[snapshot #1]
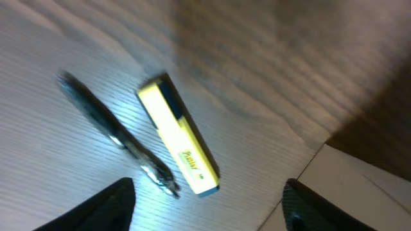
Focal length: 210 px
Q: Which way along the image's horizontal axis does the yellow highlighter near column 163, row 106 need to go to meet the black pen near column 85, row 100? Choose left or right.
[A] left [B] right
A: A
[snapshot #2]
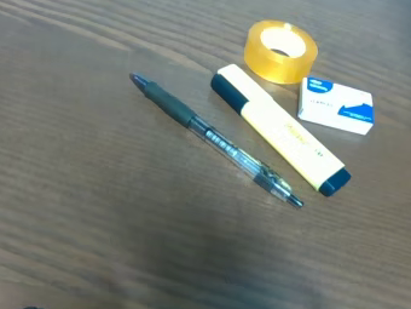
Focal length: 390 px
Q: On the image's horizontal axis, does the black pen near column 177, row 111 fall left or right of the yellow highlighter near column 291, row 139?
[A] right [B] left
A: B
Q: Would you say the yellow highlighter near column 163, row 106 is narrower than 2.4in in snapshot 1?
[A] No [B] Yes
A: B
